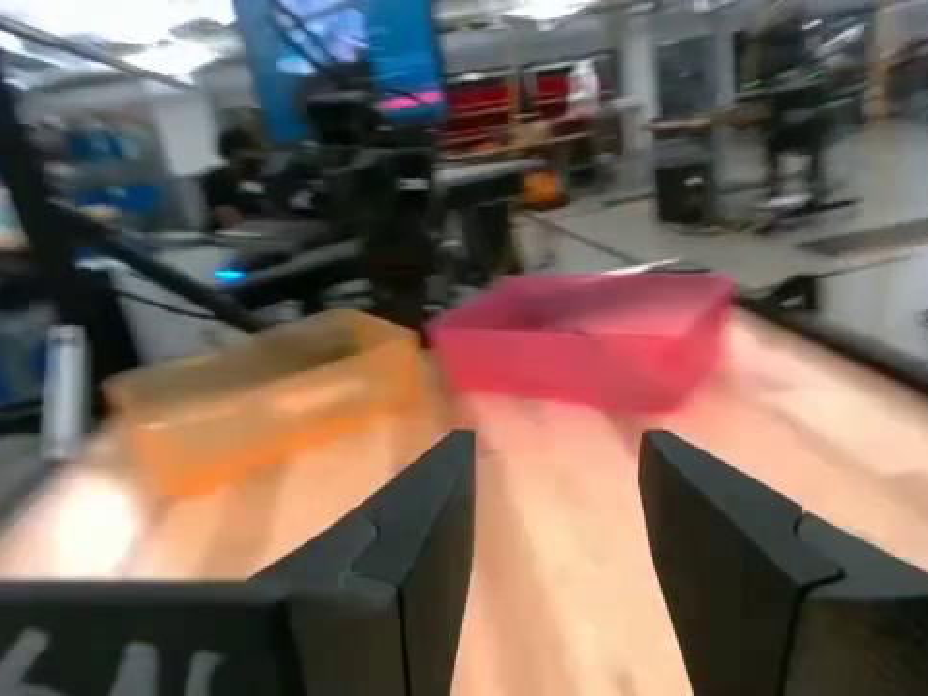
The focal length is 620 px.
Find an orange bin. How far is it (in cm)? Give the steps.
Pixel: (225, 408)
Edges: (126, 444), (418, 355)
Size in the image = √((418 − 126)² + (444 − 355)²) = 305 px
Actual size ≈ 25.7 cm
Distance from the camera = focal length × actual size / size in the image = 620 × 25.7 / 305 = 52.2 cm
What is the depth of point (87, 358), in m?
0.69
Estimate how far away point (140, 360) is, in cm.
77.3
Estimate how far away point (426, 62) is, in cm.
128.9
